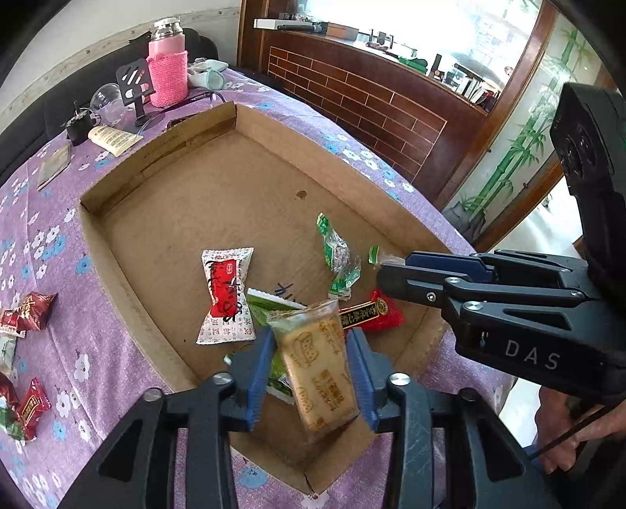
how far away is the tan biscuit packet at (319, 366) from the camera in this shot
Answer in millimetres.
127 mm
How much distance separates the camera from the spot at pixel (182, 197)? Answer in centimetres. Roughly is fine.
20 cm
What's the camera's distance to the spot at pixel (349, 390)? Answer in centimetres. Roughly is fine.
14 cm
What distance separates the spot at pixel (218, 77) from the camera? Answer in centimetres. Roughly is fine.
34 cm
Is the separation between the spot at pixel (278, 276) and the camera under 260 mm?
Yes
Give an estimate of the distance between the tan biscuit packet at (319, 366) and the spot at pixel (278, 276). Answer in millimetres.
79 mm
